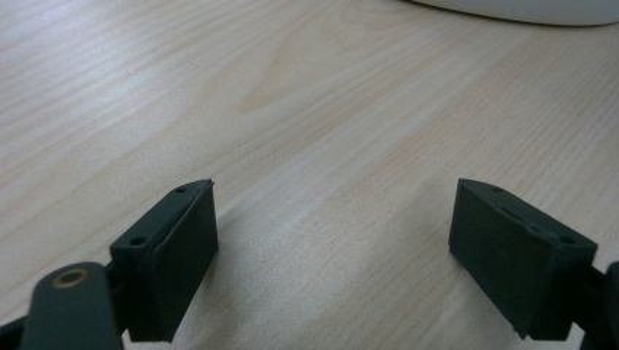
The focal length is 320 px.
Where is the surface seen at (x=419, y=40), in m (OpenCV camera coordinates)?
(0.054, -0.066, 0.154)

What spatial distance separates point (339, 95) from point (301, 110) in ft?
0.059

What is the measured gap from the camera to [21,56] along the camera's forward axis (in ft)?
0.476

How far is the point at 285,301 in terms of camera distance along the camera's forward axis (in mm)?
94

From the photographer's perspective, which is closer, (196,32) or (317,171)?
(317,171)

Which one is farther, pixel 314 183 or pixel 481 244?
pixel 314 183

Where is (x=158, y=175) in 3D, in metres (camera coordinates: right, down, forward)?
(-0.055, 0.000, 0.115)

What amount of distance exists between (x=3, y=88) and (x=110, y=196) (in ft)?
0.260

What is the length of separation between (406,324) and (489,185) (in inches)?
1.80

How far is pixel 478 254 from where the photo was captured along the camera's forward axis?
7.9 cm

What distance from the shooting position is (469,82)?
140 millimetres

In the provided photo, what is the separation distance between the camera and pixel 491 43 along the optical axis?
15.4 cm

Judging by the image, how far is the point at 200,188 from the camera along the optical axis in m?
0.082

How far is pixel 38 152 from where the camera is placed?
119mm

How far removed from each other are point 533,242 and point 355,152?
0.068 metres

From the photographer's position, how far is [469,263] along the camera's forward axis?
0.266ft

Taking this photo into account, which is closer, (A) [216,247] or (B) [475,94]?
(A) [216,247]
